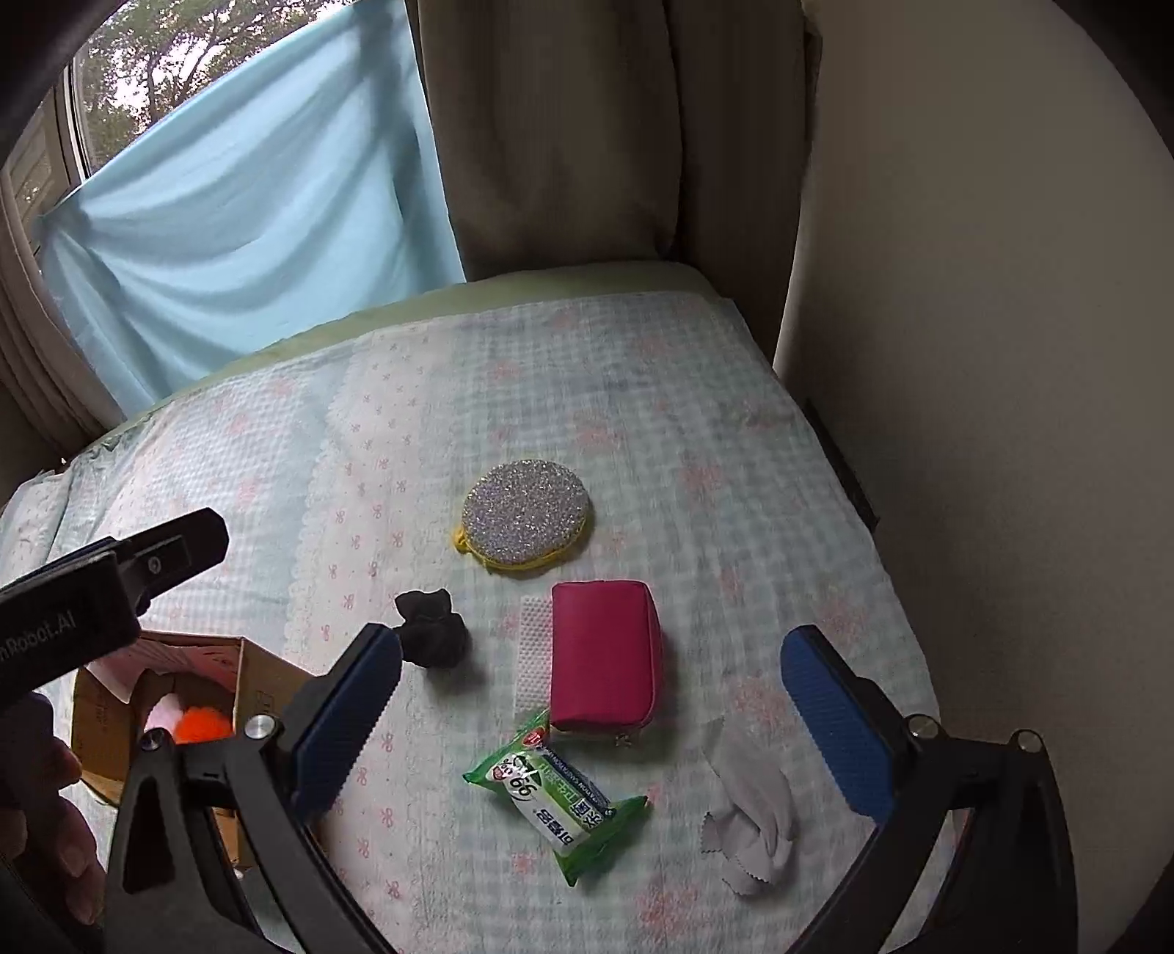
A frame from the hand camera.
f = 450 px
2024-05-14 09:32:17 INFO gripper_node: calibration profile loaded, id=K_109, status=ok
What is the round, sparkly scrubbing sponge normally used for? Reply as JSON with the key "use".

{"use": "scrubbing dishes and other surfaces clean"}

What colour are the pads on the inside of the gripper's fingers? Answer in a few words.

Dark blue

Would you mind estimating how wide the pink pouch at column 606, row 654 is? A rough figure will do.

Close to 7 cm.

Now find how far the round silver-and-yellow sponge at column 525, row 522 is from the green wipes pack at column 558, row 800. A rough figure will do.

Straight line: 22 cm.

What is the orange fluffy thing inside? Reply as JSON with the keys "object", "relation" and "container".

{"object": "orange fluffy thing", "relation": "in", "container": "cardboard box"}

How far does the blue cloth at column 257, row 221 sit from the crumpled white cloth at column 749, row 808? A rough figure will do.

Close to 119 cm.

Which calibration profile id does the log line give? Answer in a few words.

K_109

